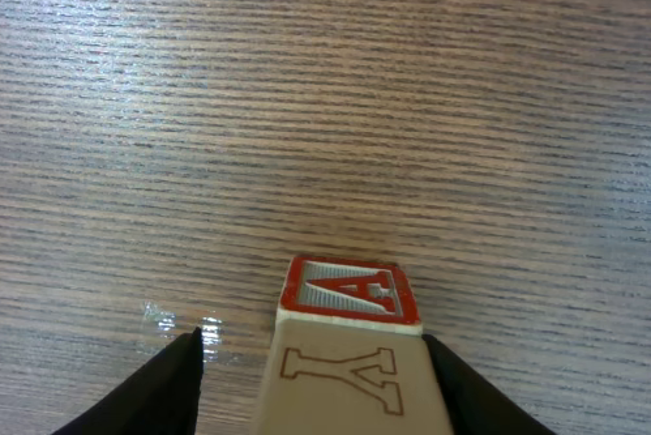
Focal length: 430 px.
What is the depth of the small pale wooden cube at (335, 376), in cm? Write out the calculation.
Physical size ≈ 2.9 cm
Edges: (265, 376), (433, 376)
Size in the image = 433 − 265 = 168 px
Depth = focal length × physical size ÷ size in the image = 430 × 2.9 ÷ 168 = 7.4 cm
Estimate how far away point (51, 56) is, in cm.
10.7
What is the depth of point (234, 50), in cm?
10.3
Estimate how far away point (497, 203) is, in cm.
10.7
